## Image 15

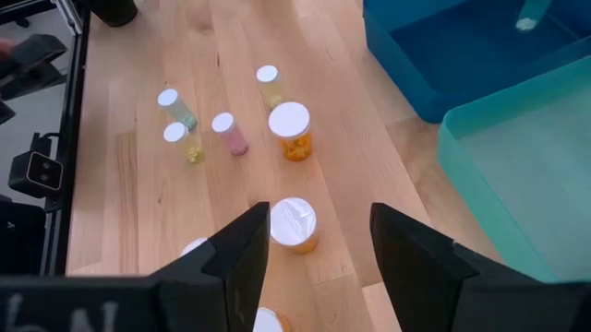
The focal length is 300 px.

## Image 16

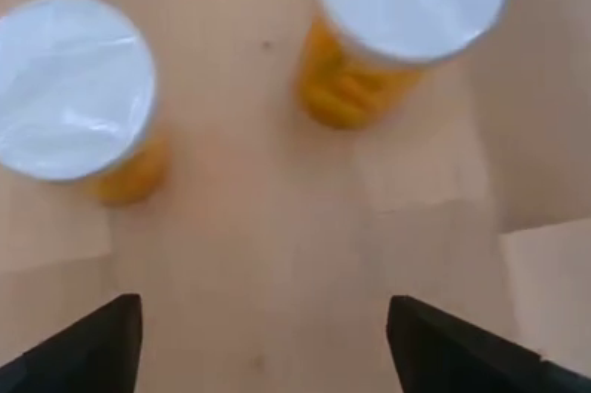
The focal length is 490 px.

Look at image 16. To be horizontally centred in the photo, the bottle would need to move left.
